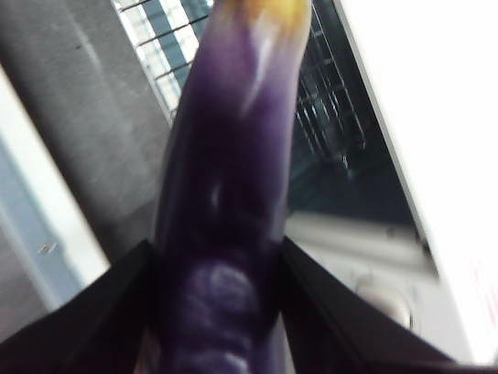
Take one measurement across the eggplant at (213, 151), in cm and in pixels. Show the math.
Physical size ≈ 3.0 cm
Opposite edges: (170, 146), (289, 160)
Size in the image = √((289 − 170)² + (160 − 146)²) = 120 px
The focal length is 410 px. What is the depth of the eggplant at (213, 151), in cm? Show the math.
Distance from the camera = focal length × physical size / size in the image = 410 × 3.0 / 120 = 10.2 cm
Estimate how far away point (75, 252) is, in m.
0.312
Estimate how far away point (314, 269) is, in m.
0.099
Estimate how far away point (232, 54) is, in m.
0.097
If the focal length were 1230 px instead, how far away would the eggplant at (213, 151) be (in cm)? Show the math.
Distance from the camera = focal length × physical size / size in the image = 1230 × 3.0 / 120 = 30.8 cm
